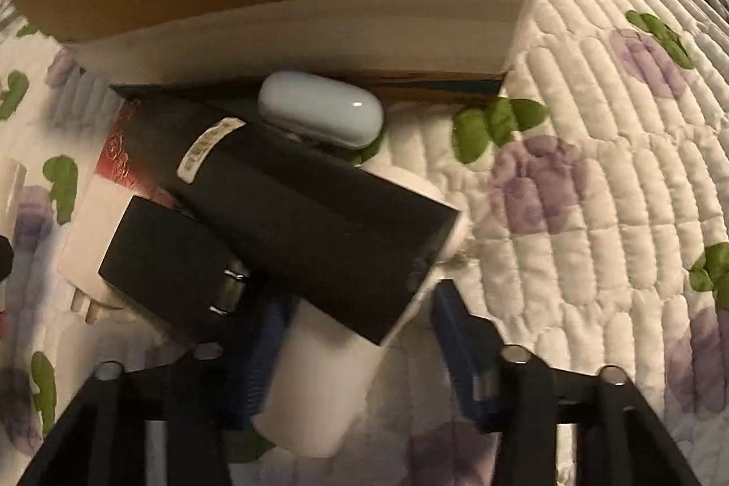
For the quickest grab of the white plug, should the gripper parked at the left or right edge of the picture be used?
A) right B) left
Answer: B
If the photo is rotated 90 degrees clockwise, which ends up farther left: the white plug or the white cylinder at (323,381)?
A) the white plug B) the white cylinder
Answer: B
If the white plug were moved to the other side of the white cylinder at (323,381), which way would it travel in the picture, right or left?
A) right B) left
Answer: A
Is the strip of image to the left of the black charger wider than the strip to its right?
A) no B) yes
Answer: A
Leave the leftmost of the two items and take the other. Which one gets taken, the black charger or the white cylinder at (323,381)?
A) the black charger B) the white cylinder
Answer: B
